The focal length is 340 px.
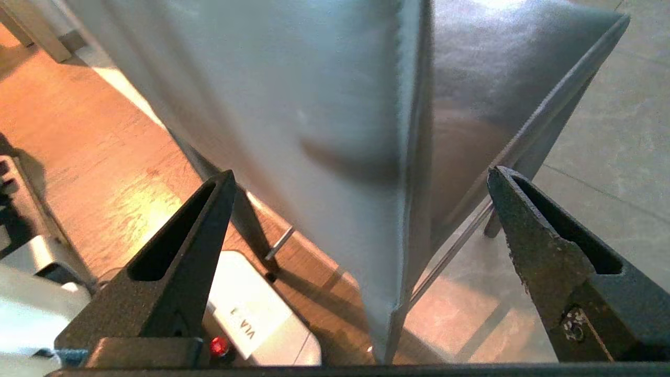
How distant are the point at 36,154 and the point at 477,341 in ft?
5.026

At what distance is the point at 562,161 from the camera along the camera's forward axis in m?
0.908

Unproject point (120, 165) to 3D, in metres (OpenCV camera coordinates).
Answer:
(-0.725, -0.087, 1.101)

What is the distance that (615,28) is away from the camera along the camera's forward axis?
41.1cm

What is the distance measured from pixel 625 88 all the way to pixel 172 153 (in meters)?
1.444

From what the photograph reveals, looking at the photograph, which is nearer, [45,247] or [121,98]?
[45,247]

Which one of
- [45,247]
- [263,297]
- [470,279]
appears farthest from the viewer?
[470,279]

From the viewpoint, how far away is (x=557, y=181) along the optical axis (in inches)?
34.56

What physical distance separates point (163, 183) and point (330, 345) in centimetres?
70.9

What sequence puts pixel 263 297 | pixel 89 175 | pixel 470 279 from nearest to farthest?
pixel 263 297, pixel 470 279, pixel 89 175

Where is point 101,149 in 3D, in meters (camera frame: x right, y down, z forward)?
(-0.826, -0.147, 1.153)

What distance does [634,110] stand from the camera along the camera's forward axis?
972 millimetres

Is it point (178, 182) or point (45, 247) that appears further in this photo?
point (178, 182)

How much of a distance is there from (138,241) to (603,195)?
124.2 centimetres

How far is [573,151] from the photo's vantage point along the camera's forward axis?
3.024 ft

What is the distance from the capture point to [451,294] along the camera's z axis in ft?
2.505

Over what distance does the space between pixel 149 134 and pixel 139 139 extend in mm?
38

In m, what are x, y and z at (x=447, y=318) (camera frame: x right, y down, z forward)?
(0.238, 0.279, 0.737)

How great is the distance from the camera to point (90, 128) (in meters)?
1.222

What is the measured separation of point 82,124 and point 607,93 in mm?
1798

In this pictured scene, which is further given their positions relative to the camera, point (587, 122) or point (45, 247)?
point (587, 122)

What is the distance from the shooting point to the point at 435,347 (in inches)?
27.89

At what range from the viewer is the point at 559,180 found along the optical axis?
88.1cm
